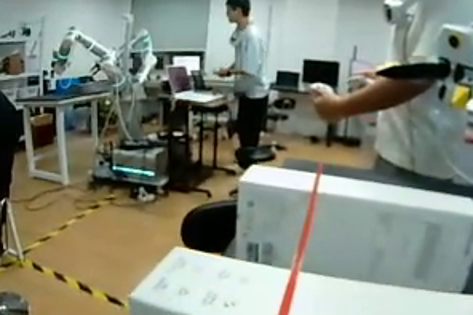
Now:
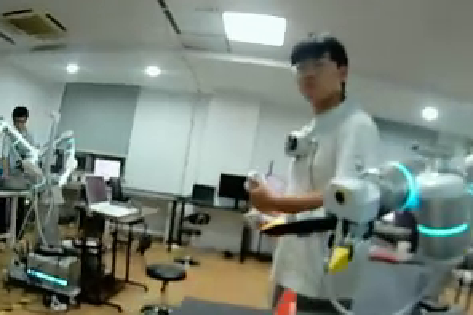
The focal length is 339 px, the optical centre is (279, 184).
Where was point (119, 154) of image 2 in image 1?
[197, 49]
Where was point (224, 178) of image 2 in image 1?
[307, 63]
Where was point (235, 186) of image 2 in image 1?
[319, 71]
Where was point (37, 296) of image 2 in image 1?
[124, 190]
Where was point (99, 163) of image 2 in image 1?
[178, 60]
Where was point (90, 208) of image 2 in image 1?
[174, 98]
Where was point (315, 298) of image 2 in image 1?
[410, 170]
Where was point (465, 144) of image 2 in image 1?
out of view
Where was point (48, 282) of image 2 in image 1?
[135, 175]
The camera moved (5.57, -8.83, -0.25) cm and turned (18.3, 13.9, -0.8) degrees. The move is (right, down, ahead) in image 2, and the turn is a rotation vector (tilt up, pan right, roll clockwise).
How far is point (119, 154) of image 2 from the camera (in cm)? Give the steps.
Match in image 1: (197, 49)
Lens distortion: too large to triangulate
Depth ~ 488.5 cm
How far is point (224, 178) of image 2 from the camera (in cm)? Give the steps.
Match in image 1: (307, 63)
Lens distortion: too large to triangulate
Depth ~ 474.5 cm
